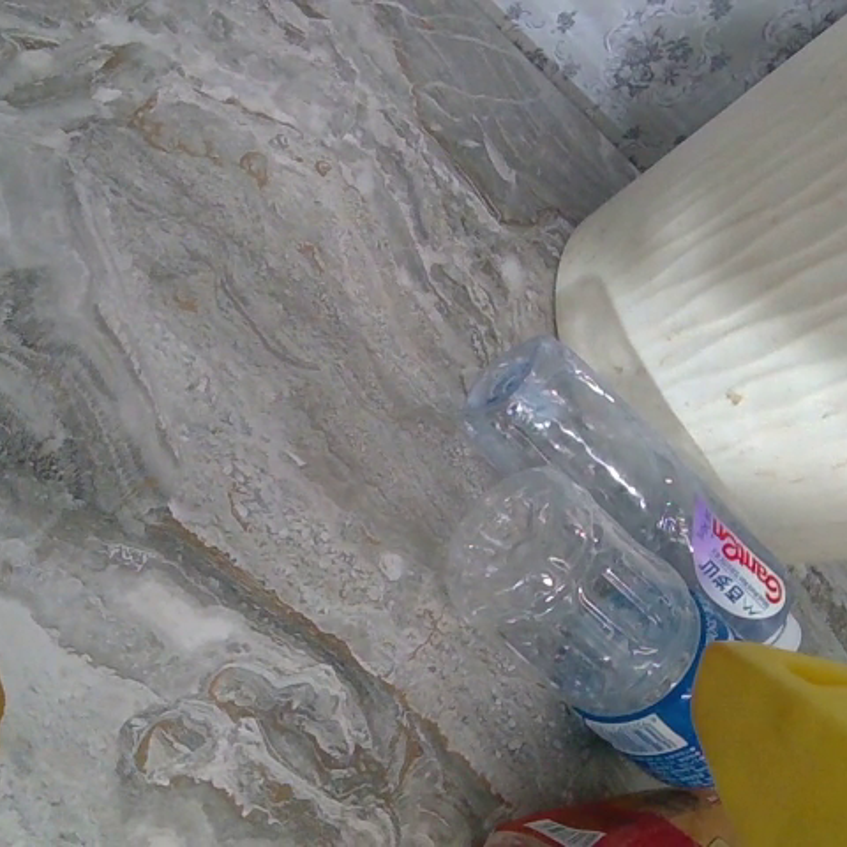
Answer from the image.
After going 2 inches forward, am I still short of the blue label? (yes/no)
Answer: yes
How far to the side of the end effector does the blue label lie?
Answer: 4.3 inches right
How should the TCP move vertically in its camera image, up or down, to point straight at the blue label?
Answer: down
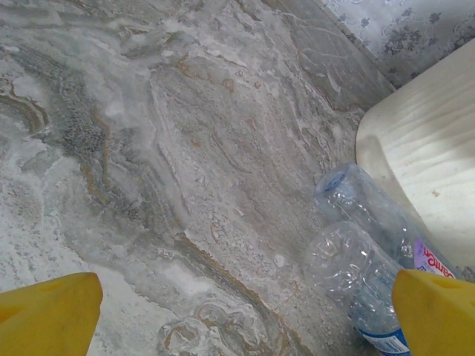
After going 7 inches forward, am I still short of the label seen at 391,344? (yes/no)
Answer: no
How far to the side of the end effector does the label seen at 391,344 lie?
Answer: 4.5 inches right
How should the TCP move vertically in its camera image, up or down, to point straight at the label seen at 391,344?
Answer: down
